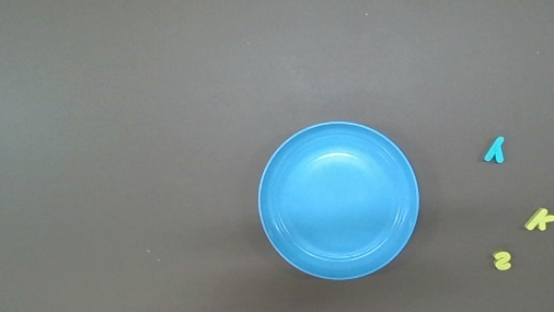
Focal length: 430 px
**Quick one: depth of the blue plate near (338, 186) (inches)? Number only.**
21.3

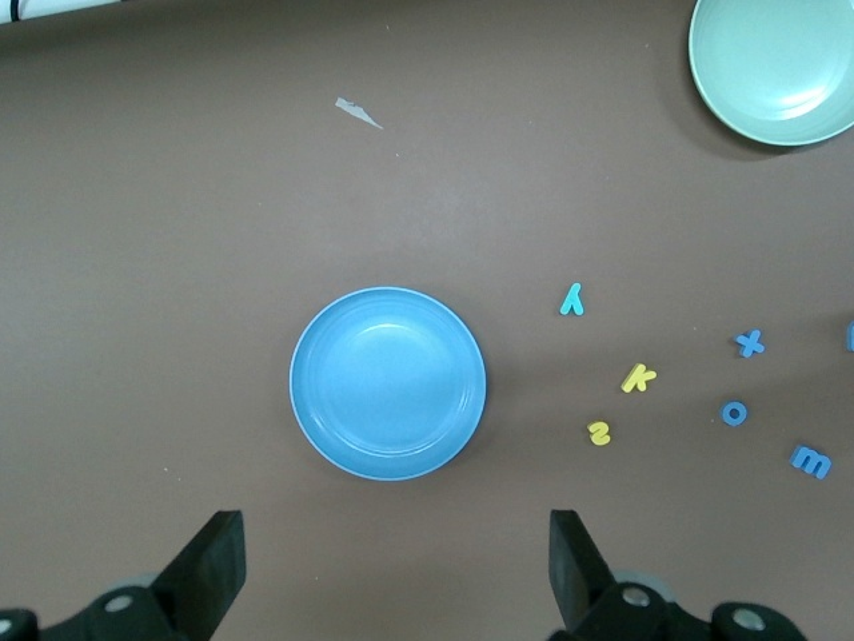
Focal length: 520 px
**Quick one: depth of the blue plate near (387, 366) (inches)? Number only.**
21.1

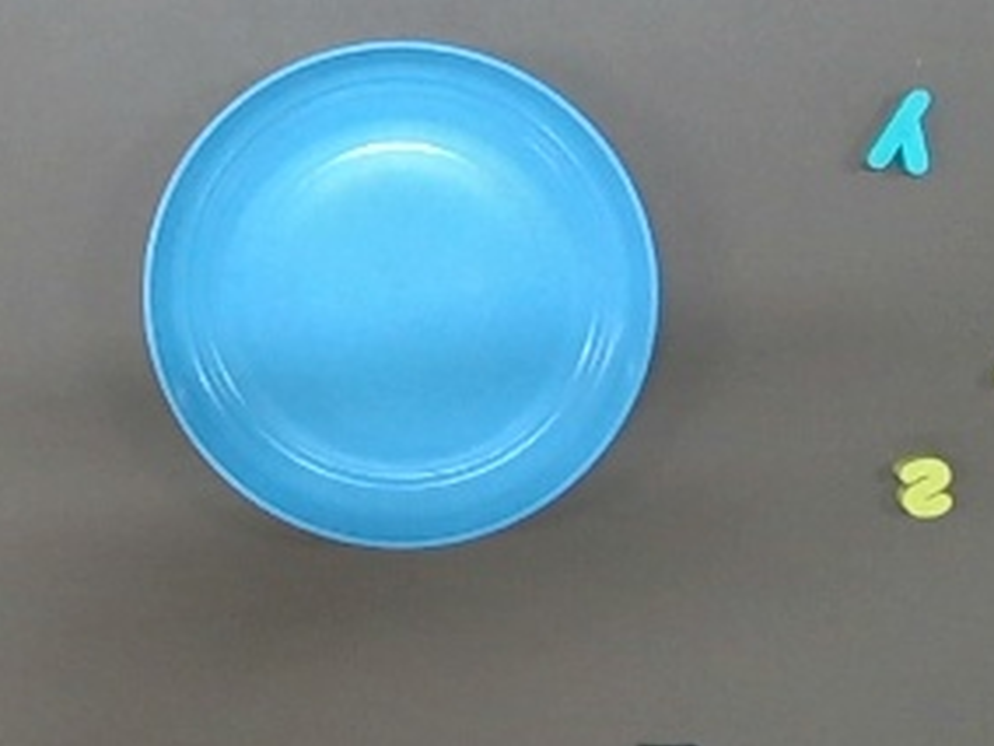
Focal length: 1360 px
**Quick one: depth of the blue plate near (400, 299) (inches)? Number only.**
21.3

